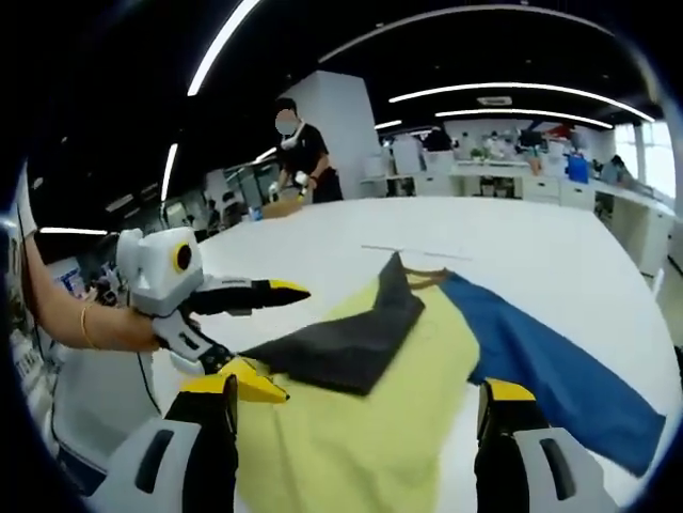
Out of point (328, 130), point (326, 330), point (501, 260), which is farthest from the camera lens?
point (328, 130)

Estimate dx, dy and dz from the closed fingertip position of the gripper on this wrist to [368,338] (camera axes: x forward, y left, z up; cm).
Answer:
(14.5, -0.9, -2.5)

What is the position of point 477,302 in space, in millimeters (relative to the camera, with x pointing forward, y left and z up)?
(284, -178, -41)

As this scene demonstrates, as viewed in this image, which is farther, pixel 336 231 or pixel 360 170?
pixel 360 170

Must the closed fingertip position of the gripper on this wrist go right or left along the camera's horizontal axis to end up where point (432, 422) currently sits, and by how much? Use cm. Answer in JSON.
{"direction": "right", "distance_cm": 5.8}

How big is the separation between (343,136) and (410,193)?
4.052 feet

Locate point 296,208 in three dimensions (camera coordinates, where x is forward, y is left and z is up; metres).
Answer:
(1.416, 0.367, 0.425)

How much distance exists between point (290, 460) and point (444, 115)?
19.811ft

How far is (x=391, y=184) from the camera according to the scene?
2796 mm

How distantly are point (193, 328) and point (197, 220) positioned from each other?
214.19 inches

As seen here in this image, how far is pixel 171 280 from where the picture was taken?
0.472 feet

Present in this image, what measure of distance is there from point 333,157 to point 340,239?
95.06 inches

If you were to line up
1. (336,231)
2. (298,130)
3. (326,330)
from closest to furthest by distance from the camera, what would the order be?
(326,330) < (336,231) < (298,130)

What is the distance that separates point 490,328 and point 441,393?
0.382ft

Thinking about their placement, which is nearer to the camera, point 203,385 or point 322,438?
point 203,385

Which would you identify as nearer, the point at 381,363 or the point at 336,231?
the point at 381,363

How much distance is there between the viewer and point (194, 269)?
0.178 m

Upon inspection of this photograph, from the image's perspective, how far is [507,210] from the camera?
643mm

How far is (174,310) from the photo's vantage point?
150 mm

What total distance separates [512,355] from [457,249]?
0.307 metres

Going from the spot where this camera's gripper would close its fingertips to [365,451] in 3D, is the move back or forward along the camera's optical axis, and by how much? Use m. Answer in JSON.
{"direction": "forward", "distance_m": 0.021}

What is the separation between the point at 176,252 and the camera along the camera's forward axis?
14.7 centimetres

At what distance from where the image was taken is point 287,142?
1500 mm

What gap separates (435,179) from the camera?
6.916ft

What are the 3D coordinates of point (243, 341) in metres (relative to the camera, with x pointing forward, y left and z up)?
(0.327, 0.176, -0.110)

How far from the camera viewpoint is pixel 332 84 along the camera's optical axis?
241.8 cm

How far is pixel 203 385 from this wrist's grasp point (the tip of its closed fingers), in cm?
9.4
